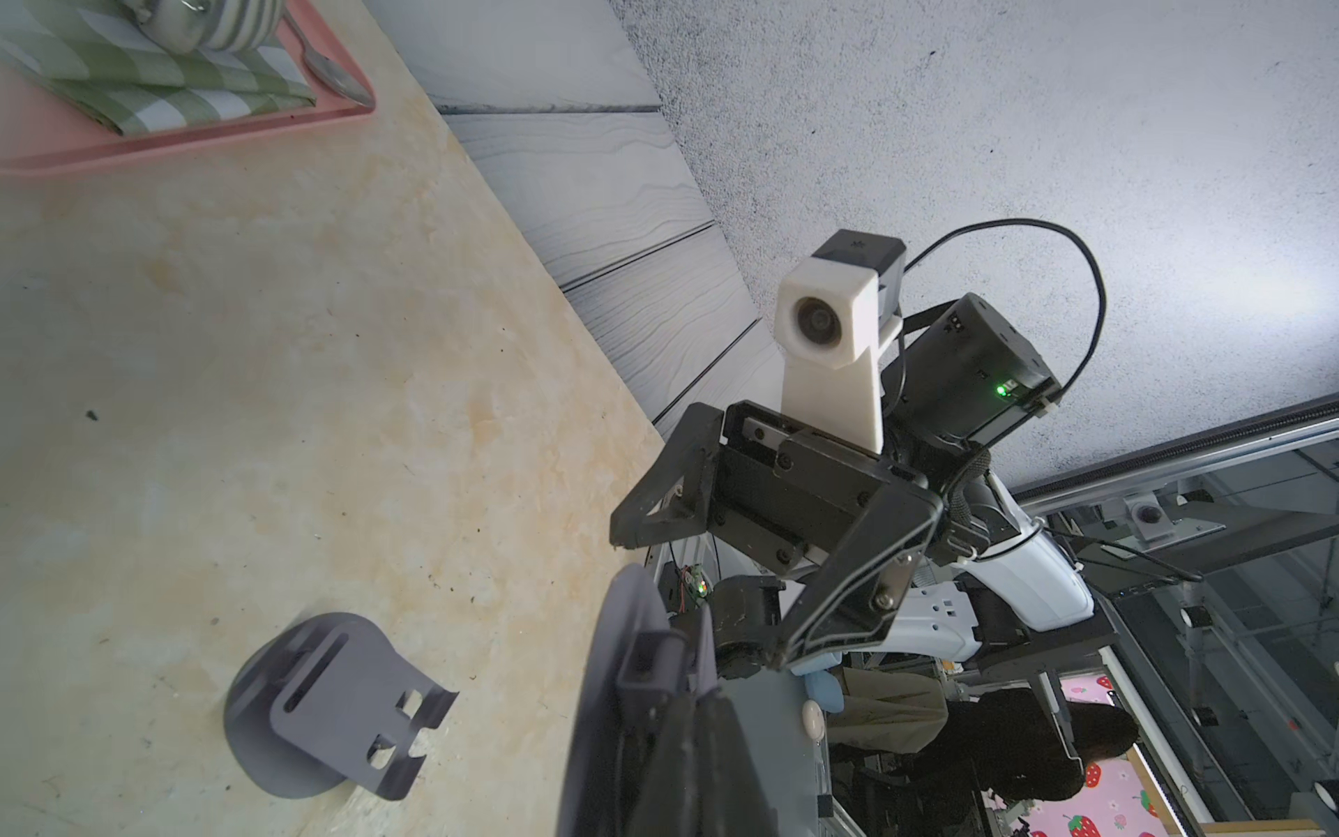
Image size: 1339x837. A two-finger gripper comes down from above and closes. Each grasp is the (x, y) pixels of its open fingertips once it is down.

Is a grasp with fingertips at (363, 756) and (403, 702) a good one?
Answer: No

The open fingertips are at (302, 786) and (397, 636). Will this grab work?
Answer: Yes

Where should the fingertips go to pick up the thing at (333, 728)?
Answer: [[312, 790], [398, 644]]

